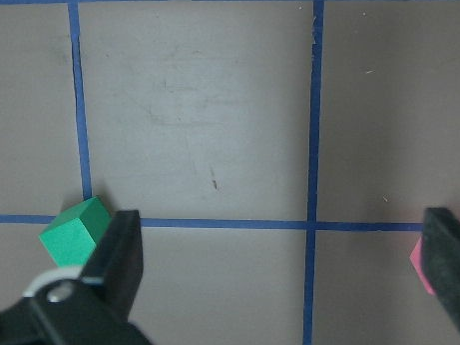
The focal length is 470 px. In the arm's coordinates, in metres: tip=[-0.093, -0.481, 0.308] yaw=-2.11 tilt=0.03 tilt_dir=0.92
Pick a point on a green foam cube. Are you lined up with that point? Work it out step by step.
Green foam cube: pixel (72, 236)
Going straight down, the gripper lands at: (276, 80)
Error right in the picture ≈ -0.199 m
Error up in the picture ≈ -0.142 m
Picture right, in the arm's axes = (cos(yaw), sin(yaw)) = (cos(-2.11), sin(-2.11)) = (-0.513, -0.858)
Picture up, in the arm's axes = (-sin(yaw), cos(yaw)) = (0.858, -0.513)
Move = error right × picture right + error up × picture up = -0.199 × (-0.513, -0.858) + (-0.142) × (0.858, -0.513) = (-0.020, 0.244) m
New position = tip + move = (-0.093, -0.481) + (-0.020, 0.244) = (-0.113, -0.237) m
Distance to move = √((-0.020)² + 0.244²) = 0.245 m
Lined up (within 0.02 m)? 0.245 ≥ 0.02, so no
